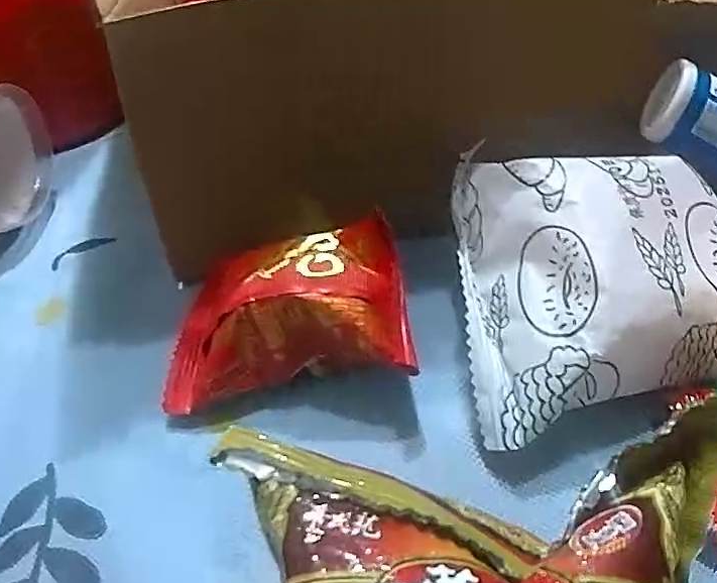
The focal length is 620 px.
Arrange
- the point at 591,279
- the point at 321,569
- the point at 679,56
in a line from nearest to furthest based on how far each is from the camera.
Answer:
the point at 321,569 < the point at 591,279 < the point at 679,56

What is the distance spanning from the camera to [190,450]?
14.7 cm

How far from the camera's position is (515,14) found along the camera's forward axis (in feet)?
0.483

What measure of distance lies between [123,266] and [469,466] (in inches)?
5.29

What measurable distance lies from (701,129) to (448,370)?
0.098m

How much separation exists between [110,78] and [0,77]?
5.6cm

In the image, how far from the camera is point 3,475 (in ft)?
0.476

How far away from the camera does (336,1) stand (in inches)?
5.51

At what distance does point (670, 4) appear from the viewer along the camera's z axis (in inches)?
5.79

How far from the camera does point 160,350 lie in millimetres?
173

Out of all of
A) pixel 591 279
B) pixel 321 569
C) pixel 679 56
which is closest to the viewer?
pixel 321 569

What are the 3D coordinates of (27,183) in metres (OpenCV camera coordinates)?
(-0.138, -0.053, 0.232)

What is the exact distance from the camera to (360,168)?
0.579 feet

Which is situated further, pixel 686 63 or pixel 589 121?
pixel 589 121

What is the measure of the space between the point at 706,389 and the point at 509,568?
0.343ft

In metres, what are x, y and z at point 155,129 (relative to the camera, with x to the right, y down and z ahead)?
(-0.054, -0.045, 0.156)

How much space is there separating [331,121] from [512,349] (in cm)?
7.8

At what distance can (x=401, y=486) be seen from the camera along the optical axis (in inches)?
3.23

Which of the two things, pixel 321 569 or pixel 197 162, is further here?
pixel 197 162

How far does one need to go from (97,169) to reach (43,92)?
2.17 inches

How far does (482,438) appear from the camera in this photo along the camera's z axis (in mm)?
143

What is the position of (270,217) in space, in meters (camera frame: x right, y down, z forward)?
(-0.026, -0.022, 0.182)

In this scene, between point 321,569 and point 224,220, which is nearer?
point 321,569
